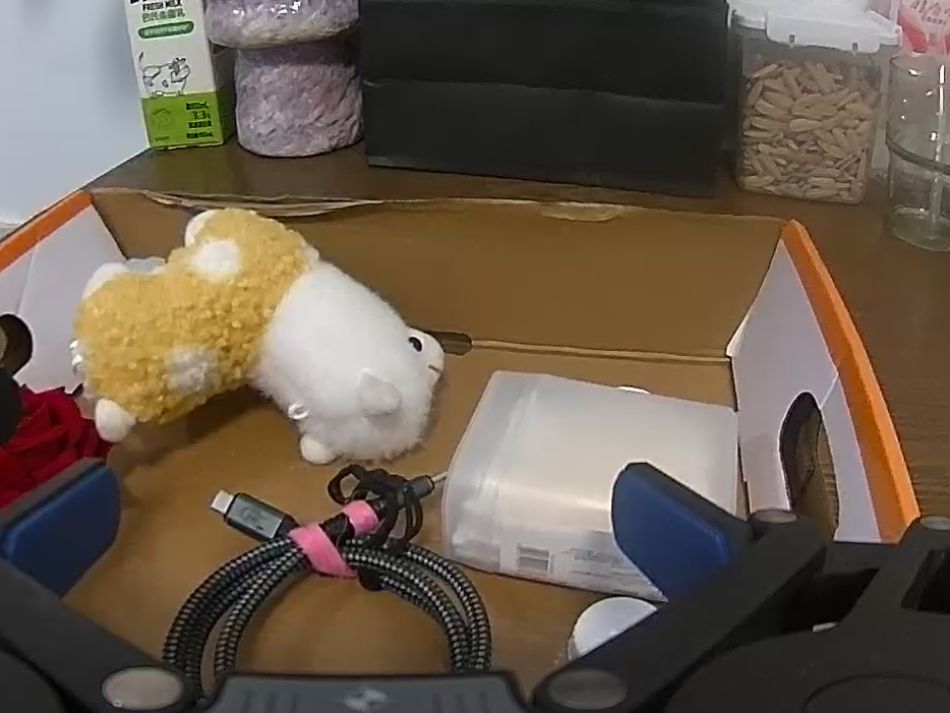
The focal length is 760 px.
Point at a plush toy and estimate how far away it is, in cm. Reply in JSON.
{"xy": [245, 304], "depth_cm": 27.6}
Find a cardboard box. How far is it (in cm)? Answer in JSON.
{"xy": [720, 308], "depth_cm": 29.8}
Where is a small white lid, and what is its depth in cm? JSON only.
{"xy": [607, 615], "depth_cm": 19.4}
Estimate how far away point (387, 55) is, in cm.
52.5
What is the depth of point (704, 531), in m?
0.096
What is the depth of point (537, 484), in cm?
21.0
